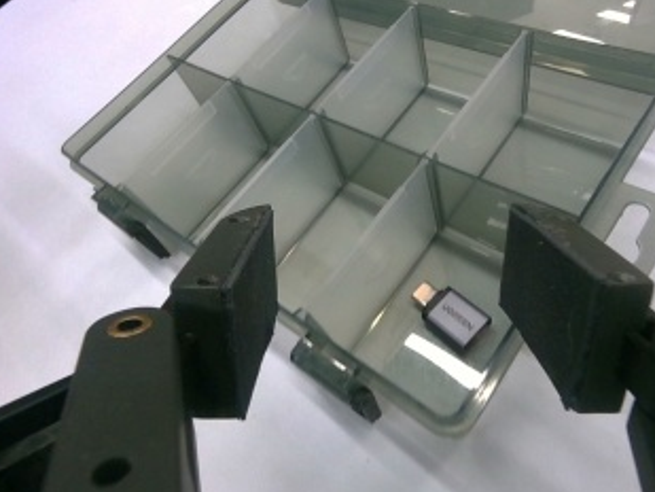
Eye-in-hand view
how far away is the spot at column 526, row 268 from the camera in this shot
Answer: around 0.093 m
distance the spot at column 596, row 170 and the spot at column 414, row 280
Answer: around 0.081 m
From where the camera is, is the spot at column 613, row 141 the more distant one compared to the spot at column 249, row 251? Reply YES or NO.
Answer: YES
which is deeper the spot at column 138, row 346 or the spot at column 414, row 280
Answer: the spot at column 414, row 280
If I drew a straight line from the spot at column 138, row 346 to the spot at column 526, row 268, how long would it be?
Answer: around 0.074 m
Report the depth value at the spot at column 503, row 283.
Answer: around 0.104 m
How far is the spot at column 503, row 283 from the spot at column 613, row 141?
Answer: around 0.109 m
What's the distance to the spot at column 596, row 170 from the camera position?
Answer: around 0.168 m
